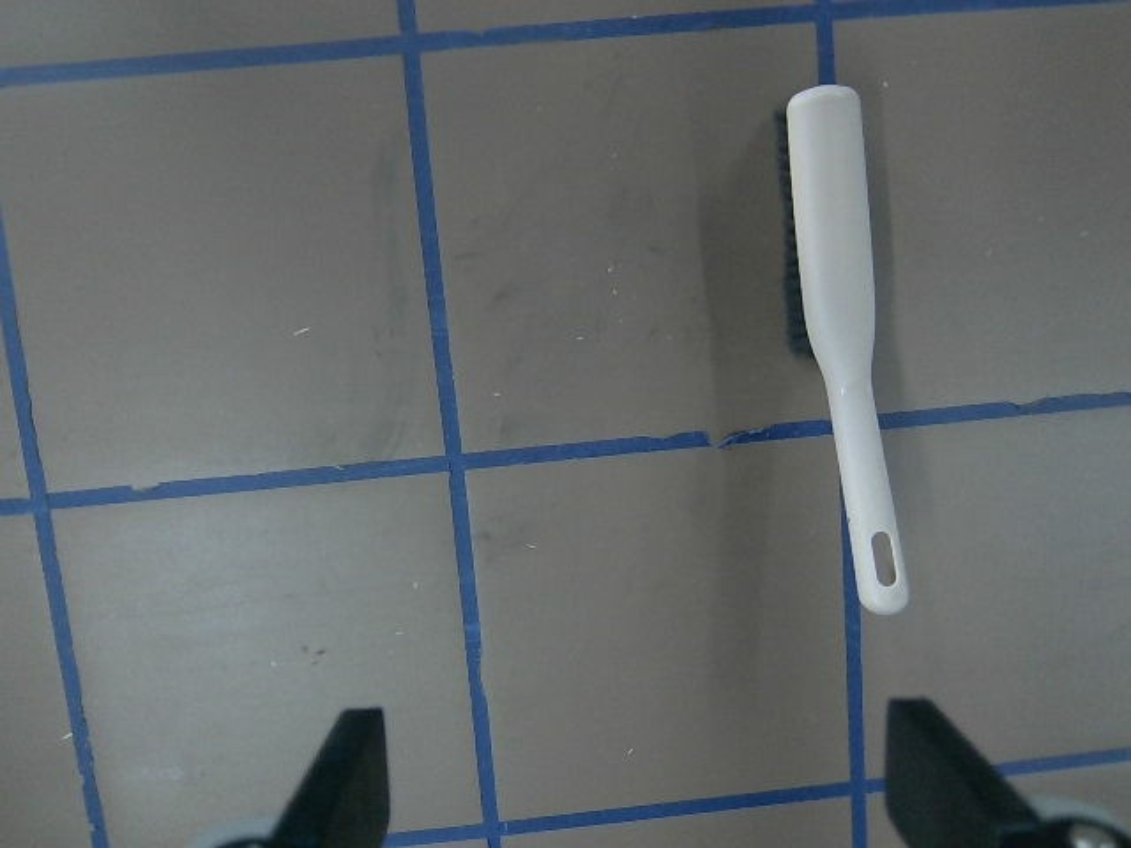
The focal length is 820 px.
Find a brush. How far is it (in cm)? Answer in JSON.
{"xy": [826, 198], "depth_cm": 42.5}
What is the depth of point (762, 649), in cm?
51.6
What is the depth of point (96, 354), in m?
0.47
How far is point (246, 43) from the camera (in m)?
0.45
